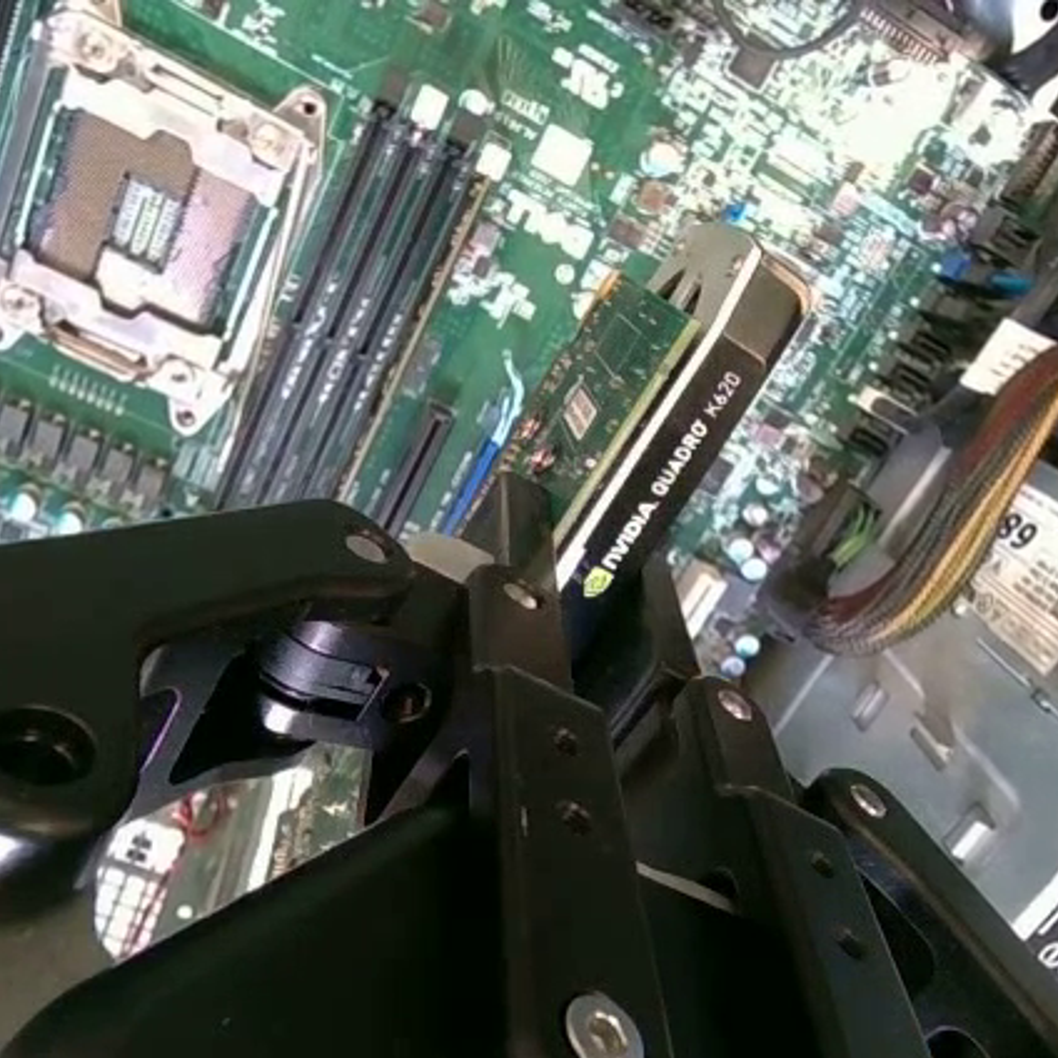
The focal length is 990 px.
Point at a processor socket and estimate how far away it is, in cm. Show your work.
Pixel: (150, 193)
Edges: (80, 361), (194, 70)
Size in the image = sqrt((194 - 80)^2 + (361 - 70)^2) = 313 px
Actual size ≈ 8.5 cm
Depth = focal length * actual size / size in the image = 990 * 8.5 / 313 = 26.9 cm
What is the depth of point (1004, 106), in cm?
28.0
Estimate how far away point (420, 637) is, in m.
0.113
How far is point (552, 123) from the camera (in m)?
0.270
